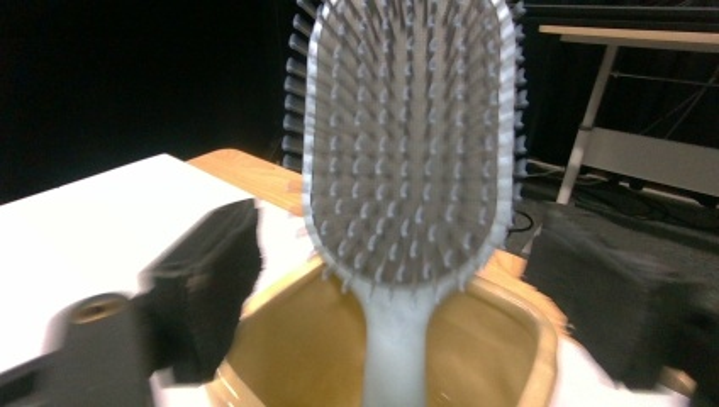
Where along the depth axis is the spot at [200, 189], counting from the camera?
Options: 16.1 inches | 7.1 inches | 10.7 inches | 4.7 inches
16.1 inches

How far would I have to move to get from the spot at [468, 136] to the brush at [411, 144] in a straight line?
0.6 inches.

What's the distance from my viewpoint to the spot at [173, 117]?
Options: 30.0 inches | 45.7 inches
45.7 inches

